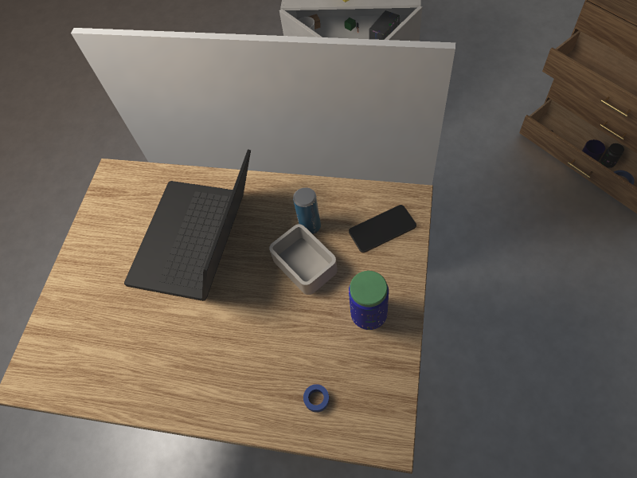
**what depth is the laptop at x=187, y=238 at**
About 4.3 ft from the camera.

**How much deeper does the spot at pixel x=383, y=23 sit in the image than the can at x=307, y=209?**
The spot at pixel x=383, y=23 is 3.1 ft farther back.

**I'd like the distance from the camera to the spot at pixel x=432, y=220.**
About 7.5 ft from the camera.

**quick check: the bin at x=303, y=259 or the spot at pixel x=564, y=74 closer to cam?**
The bin at x=303, y=259 is closer to the camera.

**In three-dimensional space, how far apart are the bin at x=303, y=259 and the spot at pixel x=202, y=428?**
That's roughly 1.4 ft.

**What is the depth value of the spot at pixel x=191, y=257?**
It's roughly 4.2 ft from the lens.

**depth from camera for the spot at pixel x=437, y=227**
The camera is 7.5 ft from the spot at pixel x=437, y=227.

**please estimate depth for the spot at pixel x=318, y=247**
The depth is 4.0 ft.

